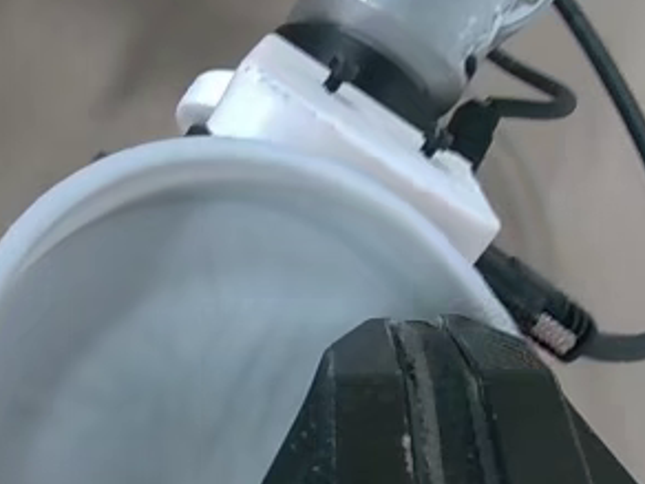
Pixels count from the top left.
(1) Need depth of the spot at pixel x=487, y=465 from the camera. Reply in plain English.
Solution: Somewhere near 6.5 centimetres.
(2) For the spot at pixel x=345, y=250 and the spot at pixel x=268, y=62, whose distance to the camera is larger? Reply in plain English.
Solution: The spot at pixel x=268, y=62 is further.
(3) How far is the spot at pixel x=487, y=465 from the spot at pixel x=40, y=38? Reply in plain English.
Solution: Around 21.5 centimetres.
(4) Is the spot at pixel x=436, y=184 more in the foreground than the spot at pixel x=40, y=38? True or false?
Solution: true
